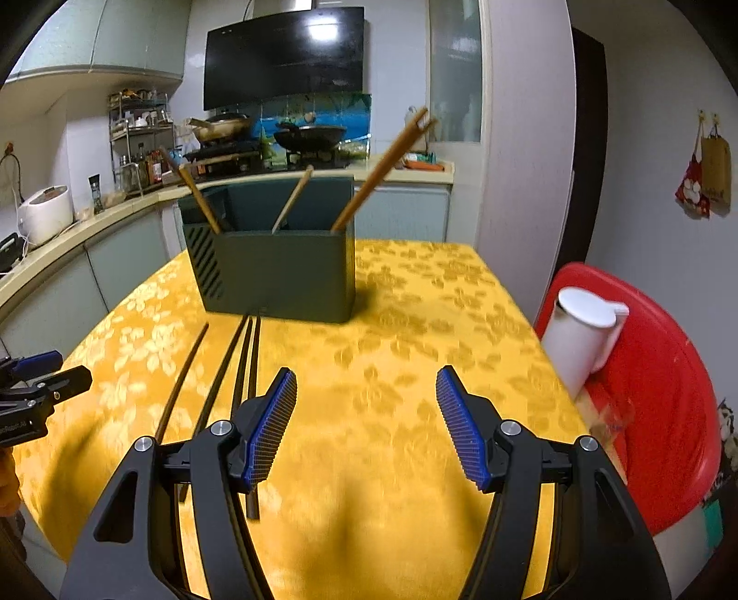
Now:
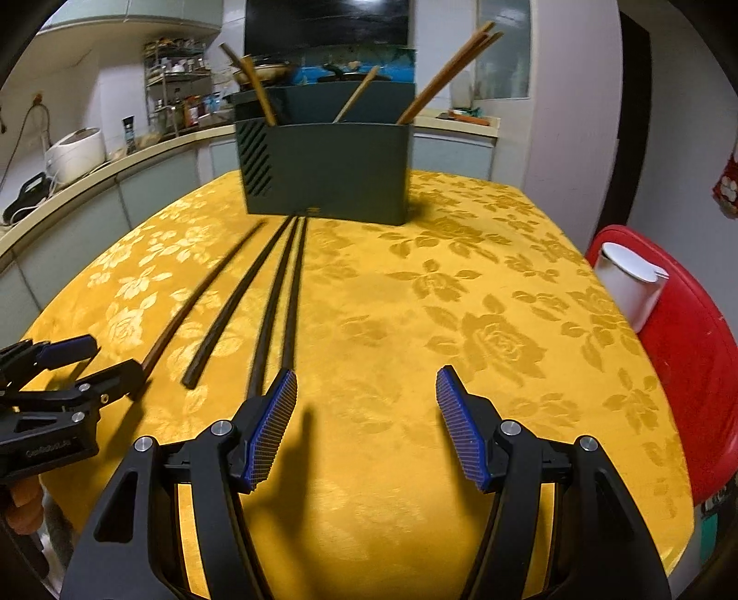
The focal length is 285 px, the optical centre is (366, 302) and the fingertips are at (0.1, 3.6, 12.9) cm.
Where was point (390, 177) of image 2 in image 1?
[330, 282]
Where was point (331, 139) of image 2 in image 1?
[271, 248]
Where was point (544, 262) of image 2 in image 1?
[485, 347]
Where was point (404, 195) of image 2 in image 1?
[347, 291]
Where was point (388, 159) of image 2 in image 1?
[326, 266]
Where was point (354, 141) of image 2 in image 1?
[292, 250]
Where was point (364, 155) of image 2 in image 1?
[303, 264]
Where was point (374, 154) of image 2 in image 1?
[313, 264]
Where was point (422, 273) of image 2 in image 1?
[362, 384]
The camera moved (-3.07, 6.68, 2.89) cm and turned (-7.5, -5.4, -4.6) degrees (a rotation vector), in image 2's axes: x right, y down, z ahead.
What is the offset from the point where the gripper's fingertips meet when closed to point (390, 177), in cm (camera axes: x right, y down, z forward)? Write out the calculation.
Match in image 1: (330, 282)
Lens distortion: too large to triangulate
Estimated depth: about 27.3 cm
Right of the camera: about 2.5 cm
Down from the camera: about -12.9 cm
Offset = (right, down, depth) - fingertips = (2.5, -12.9, 27.3) - (0.1, 3.6, 12.9) = (2.4, -16.5, 14.4) cm
Between the fingers? no
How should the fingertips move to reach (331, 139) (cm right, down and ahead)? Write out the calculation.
Match in image 1: (271, 248)
Lens distortion: too large to triangulate
Estimated depth: about 25.8 cm
Right of the camera: about -3.6 cm
Down from the camera: about -16.9 cm
Offset = (right, down, depth) - fingertips = (-3.6, -16.9, 25.8) - (0.1, 3.6, 12.9) = (-3.7, -20.5, 12.9) cm
Between the fingers? no
